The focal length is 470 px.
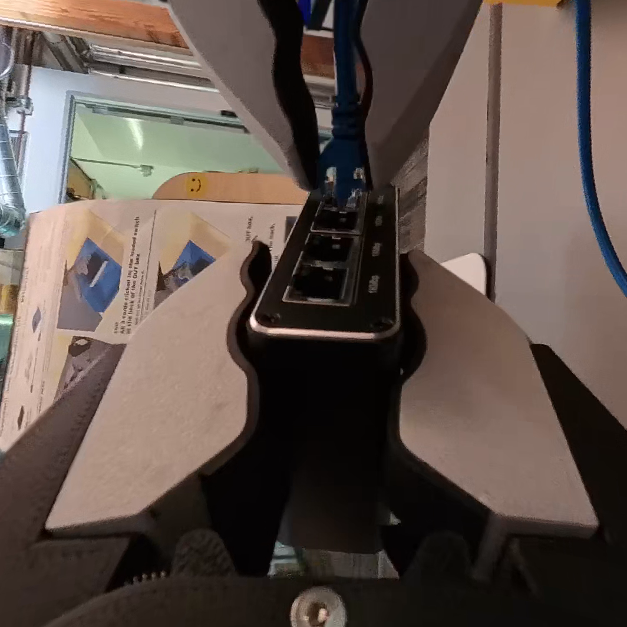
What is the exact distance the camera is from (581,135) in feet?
0.780

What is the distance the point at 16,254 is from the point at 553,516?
3.277 meters

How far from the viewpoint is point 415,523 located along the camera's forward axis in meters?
0.075

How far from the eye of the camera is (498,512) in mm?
64

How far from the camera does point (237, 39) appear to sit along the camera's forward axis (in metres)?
0.102

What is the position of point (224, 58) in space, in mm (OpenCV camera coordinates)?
(-20, -58, 105)

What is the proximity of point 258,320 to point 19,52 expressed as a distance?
4.713m

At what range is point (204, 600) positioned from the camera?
54 mm

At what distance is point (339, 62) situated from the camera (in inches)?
4.46

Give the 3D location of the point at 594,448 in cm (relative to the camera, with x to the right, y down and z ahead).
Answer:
(4.3, 2.0, 7.1)

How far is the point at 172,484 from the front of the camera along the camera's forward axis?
6.9 centimetres

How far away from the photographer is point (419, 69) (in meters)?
0.098

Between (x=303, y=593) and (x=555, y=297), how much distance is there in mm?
367

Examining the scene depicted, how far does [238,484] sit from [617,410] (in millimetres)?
310

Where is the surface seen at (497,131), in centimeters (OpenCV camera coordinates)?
(18.9, -18.7, 46.4)

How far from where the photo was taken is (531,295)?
394 millimetres
